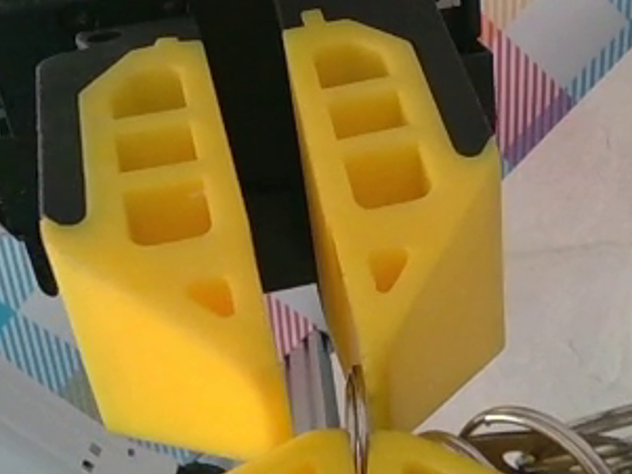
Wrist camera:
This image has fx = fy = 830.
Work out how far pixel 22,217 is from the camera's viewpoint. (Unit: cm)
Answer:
16cm.
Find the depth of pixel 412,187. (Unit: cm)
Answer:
11cm.
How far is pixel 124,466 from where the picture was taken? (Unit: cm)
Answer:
56cm.
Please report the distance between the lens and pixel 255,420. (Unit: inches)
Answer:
4in.
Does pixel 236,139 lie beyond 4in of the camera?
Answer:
Yes.
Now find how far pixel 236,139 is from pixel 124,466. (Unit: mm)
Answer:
446mm.
